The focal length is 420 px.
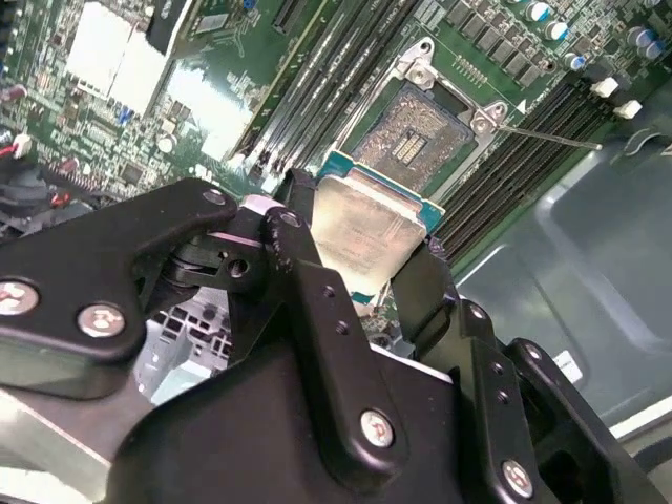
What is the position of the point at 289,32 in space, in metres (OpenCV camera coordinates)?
(-0.023, -0.113, 0.215)

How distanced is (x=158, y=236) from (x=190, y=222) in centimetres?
1.0

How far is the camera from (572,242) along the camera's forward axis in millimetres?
231

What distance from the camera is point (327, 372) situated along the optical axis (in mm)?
66

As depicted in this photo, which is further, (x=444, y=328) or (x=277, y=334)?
(x=444, y=328)

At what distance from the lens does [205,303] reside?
1.107 feet

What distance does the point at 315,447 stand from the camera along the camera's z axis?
6.2cm

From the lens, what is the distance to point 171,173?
26.1 cm

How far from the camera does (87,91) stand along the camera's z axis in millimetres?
232

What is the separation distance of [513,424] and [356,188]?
8.3 centimetres

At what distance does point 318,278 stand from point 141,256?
0.034 meters

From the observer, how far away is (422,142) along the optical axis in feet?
0.794

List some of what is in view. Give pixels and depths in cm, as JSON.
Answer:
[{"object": "thin locking lever", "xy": [551, 138], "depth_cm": 23.8}]

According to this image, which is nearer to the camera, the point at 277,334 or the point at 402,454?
the point at 402,454

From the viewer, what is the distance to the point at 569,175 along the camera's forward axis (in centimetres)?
25.6

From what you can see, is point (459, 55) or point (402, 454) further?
point (459, 55)

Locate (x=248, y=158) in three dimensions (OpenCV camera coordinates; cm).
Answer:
(-5.2, -5.5, 25.1)

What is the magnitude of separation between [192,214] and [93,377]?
44 millimetres
